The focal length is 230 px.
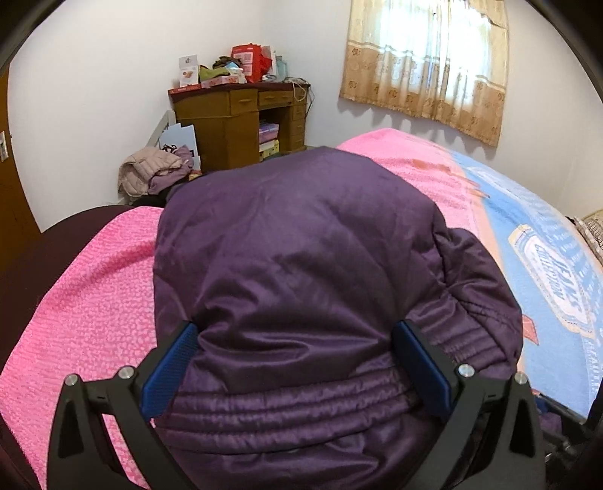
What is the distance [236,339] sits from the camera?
8.0cm

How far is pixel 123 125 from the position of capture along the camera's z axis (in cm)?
97.6

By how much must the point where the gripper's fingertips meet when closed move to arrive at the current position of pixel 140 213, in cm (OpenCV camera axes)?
(-17.7, -8.5, 9.1)

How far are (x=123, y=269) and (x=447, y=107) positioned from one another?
2.186 meters

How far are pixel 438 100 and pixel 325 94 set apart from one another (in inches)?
40.85

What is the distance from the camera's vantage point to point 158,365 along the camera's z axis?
63mm

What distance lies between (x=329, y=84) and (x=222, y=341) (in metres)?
2.317

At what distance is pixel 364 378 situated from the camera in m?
0.080

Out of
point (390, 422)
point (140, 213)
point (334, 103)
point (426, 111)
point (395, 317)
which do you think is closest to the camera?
point (390, 422)

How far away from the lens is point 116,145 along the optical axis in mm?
1003

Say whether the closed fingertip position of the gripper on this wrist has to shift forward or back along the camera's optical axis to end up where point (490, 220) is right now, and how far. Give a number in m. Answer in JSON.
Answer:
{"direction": "forward", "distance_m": 0.190}

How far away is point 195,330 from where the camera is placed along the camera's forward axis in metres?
0.088

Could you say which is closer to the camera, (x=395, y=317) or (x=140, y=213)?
(x=395, y=317)

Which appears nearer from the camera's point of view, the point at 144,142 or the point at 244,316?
the point at 244,316

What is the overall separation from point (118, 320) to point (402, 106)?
7.049ft

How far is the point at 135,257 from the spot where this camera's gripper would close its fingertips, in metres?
0.150

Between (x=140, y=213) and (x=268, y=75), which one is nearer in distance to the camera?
(x=140, y=213)

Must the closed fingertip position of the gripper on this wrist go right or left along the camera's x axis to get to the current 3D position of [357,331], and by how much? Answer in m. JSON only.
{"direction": "right", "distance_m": 0.026}

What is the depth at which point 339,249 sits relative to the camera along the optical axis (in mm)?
88

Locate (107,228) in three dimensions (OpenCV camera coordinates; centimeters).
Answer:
(-21.1, -3.2, 19.7)

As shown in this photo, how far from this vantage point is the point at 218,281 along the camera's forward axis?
87 mm

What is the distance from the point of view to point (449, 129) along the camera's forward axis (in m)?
1.435

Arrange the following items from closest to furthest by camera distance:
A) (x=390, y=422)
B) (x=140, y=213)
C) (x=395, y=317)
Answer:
(x=390, y=422) → (x=395, y=317) → (x=140, y=213)

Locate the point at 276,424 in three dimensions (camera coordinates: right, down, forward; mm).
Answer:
(-6, 59, 66)

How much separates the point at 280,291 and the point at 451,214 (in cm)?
34.3

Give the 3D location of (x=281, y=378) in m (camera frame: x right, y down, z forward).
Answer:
(-0.005, 0.044, 0.076)

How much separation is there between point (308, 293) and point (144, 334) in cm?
11.8
